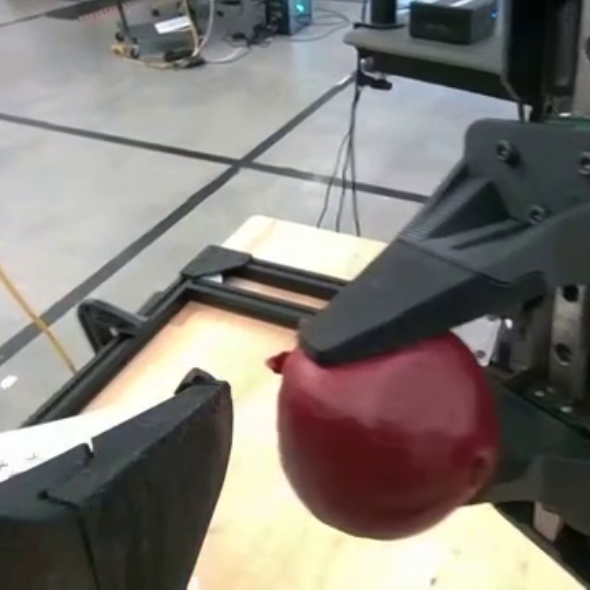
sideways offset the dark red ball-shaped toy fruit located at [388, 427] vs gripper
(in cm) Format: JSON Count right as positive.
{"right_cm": -0.6}
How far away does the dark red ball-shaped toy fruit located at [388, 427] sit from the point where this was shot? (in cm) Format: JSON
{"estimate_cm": 9.8}
